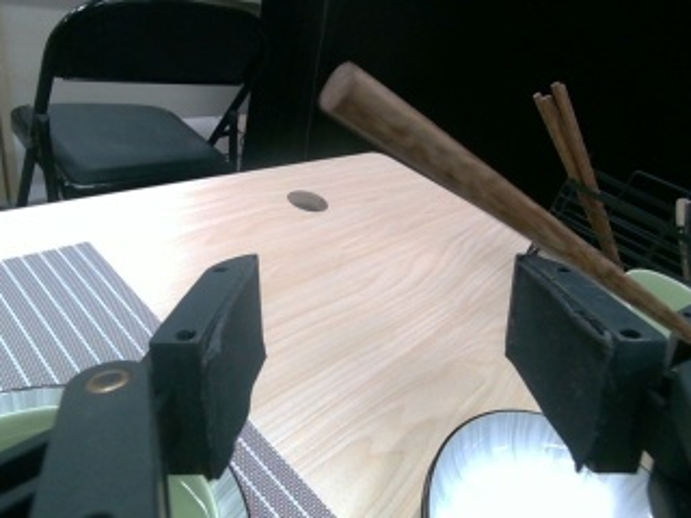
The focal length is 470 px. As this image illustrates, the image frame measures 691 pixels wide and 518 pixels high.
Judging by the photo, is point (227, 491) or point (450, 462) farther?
point (450, 462)

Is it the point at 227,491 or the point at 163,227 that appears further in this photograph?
the point at 163,227

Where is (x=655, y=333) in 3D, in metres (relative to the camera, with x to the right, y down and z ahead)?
(0.045, 0.011, 0.068)

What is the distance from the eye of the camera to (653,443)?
0.218ft

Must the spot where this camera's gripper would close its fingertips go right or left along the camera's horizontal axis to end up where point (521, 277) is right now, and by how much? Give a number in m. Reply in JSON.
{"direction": "right", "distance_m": 0.026}

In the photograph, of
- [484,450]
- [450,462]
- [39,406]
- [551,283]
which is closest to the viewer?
[551,283]

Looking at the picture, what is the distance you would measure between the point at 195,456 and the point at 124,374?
0.055 feet

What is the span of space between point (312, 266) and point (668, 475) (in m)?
0.39

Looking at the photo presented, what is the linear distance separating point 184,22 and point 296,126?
2.664ft

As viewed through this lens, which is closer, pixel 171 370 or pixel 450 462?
pixel 171 370

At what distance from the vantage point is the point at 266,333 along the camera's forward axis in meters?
0.36

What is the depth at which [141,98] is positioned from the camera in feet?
4.94

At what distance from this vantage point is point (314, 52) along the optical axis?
1506mm

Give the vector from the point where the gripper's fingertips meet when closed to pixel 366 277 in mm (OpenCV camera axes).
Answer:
(11, 12, 348)

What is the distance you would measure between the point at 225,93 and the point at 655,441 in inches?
74.43

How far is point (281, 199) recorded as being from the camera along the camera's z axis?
0.54 metres

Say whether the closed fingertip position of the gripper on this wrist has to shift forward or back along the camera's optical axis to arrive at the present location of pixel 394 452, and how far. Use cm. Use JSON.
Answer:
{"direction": "forward", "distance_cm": 19.0}

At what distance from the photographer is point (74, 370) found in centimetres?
28.5

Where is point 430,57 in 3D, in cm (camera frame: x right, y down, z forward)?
(22.6, -53.8, 124.1)

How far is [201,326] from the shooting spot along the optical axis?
70 mm

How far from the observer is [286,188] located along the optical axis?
569mm

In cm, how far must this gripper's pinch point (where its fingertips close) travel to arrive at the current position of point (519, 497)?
24.5

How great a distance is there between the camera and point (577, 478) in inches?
11.80

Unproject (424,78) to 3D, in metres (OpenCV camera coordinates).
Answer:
(0.214, -0.492, 1.271)

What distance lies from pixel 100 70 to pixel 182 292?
66.0 centimetres

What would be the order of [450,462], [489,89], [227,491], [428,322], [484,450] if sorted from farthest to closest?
[489,89], [428,322], [484,450], [450,462], [227,491]
